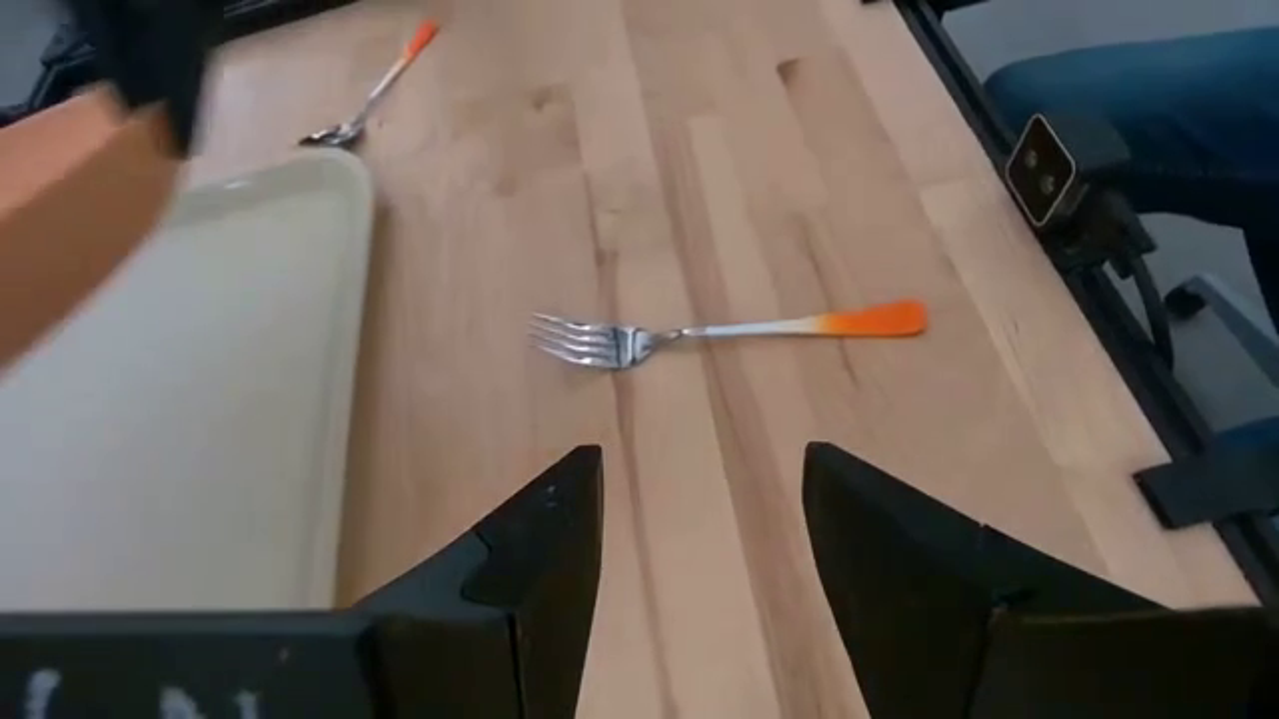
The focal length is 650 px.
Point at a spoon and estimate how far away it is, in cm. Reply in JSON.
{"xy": [340, 138], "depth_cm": 49.4}
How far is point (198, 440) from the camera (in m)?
0.381
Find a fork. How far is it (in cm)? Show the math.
Pixel: (592, 346)
Opposite edges: (534, 343), (924, 328)
Size in the image = sqrt((924 - 534)^2 + (343 - 328)^2) = 390 px
Actual size ≈ 20.6 cm
Depth = focal length * actual size / size in the image = 650 * 20.6 / 390 = 34.3 cm
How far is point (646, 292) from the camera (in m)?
0.369
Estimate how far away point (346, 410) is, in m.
0.345
